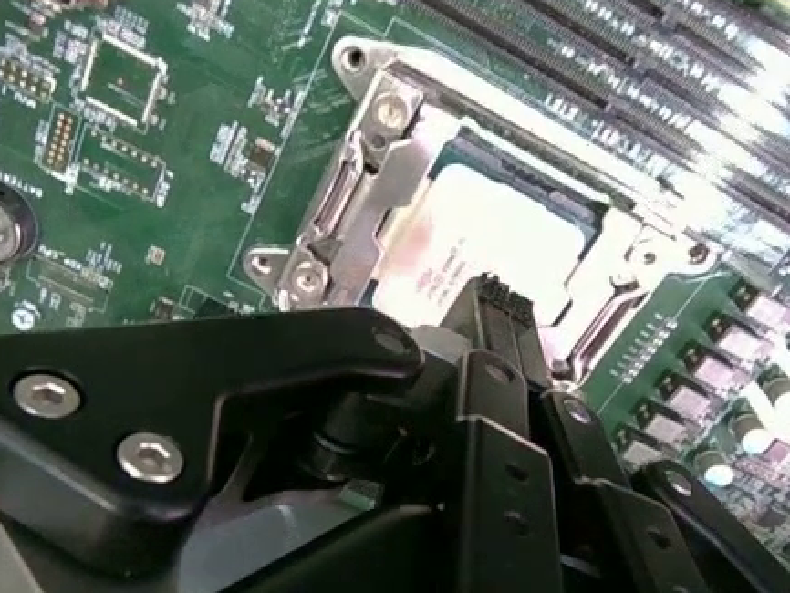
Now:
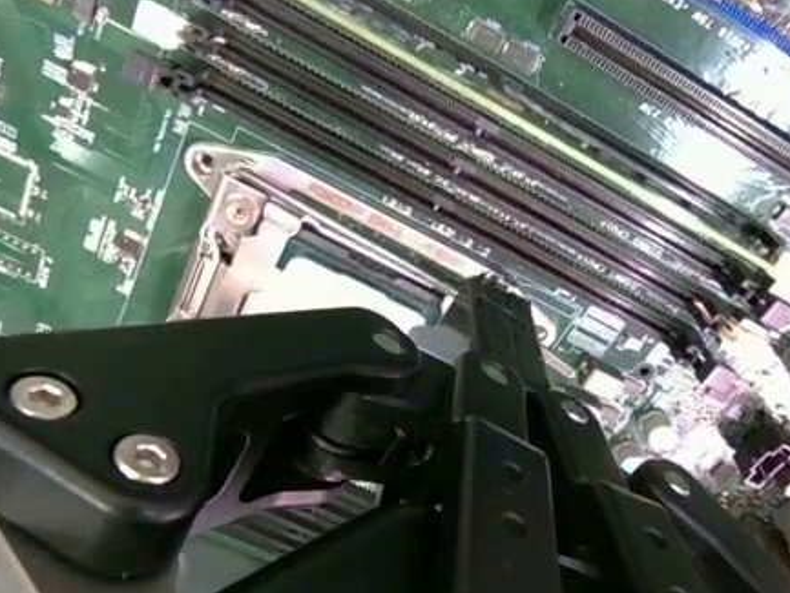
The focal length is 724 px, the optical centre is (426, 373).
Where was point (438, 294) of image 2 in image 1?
[597, 209]
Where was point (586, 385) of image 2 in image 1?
[748, 312]
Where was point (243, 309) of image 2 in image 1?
[385, 225]
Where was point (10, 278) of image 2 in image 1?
[124, 195]
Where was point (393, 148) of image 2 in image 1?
[564, 42]
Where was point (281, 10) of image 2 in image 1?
out of view
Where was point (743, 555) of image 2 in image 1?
on the gripper
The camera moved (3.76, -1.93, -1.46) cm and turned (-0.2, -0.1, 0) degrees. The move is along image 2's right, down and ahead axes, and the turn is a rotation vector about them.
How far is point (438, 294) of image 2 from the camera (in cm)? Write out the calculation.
In image 1: (597, 209)
Lens distortion: small
Without the rotation = (597, 209) rotated by (0.2, 0.1, 0) degrees = (598, 206)
Shift in x = 598 - 438 = 160 px
Pixels from centre = 598 - 426 = 172 px
Depth = (focal length * move right - pixels from centre * move ahead) / shift = (724 * 3.76 - 172 * (-1.46)) / 160 = (2722.24 - (-251.12)) / 160 = 2973.36 / 160 = 18.6 cm
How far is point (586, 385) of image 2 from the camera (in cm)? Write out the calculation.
In image 1: (748, 312)
Lens distortion: small
Without the rotation = (748, 312) rotated by (0.2, 0.1, 0) degrees = (750, 309)
Shift in x = 750 - 586 = 164 px
Pixels from centre = 750 - 426 = 324 px
Depth = (focal length * move right - pixels from centre * move ahead) / shift = (724 * 3.76 - 324 * (-1.46)) / 164 = (2722.24 - (-473.04)) / 164 = 3195.28 / 164 = 19.5 cm
